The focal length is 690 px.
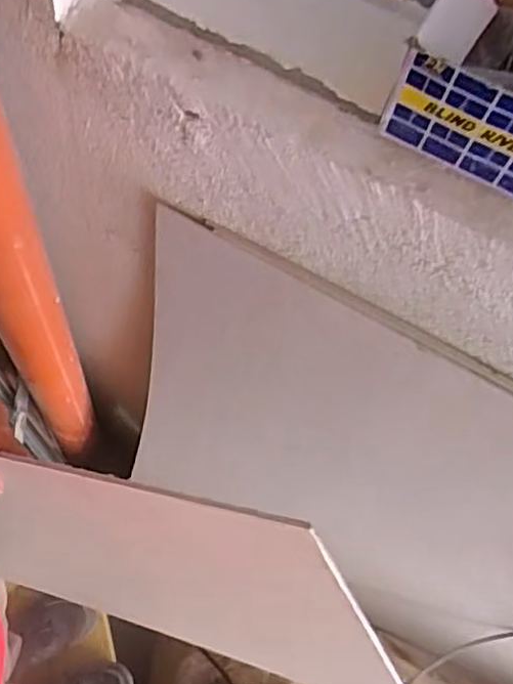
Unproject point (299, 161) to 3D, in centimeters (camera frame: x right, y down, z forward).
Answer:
(3.0, -14.8, 62.0)

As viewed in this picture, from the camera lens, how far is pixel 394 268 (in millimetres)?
675

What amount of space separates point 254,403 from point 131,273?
24.6 centimetres

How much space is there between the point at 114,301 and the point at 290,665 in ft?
1.89

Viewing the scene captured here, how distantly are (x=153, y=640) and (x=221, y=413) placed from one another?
606mm

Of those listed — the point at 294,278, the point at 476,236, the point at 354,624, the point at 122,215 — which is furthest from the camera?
the point at 122,215

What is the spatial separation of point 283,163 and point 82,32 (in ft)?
0.69

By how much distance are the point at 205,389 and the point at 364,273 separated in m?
0.35

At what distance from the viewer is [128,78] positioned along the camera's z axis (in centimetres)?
64.1

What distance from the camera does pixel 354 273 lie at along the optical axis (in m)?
0.71

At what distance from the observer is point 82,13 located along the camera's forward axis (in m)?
0.63

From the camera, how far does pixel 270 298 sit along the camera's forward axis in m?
0.78

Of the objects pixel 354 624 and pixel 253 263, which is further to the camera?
pixel 253 263

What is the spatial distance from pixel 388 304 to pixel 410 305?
2.0 cm

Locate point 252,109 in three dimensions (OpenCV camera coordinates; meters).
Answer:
(-0.009, -0.189, 0.609)

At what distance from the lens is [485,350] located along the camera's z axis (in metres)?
0.71

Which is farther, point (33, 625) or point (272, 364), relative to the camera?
point (33, 625)

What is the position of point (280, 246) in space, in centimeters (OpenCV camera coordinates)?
(1.8, -9.3, 73.4)

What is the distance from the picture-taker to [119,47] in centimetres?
62.4

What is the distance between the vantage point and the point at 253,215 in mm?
718

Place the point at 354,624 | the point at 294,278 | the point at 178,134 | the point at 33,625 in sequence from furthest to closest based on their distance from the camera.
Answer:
the point at 33,625
the point at 294,278
the point at 178,134
the point at 354,624

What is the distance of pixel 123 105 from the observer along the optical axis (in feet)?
2.22

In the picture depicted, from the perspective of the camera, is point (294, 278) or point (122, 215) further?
point (122, 215)
